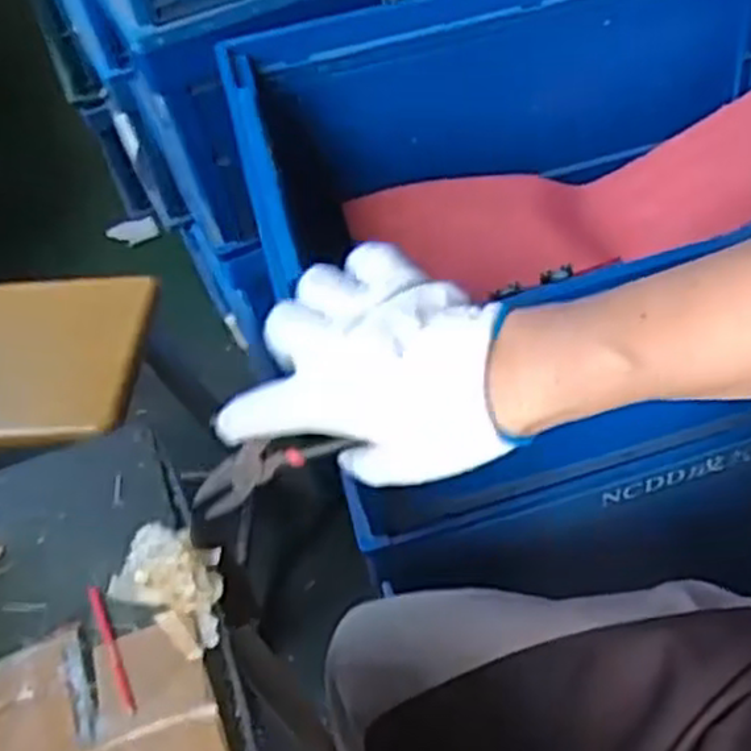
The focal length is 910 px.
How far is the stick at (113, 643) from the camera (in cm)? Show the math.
Endpoints: (91, 586), (134, 715)
True size ≈ 6.0 cm
Apparent size = √((134 − 91)² + (715 − 586)²) = 136 px
Distance = focal length × true size / apparent size = 910 × 6.0 / 136 = 40.1 cm
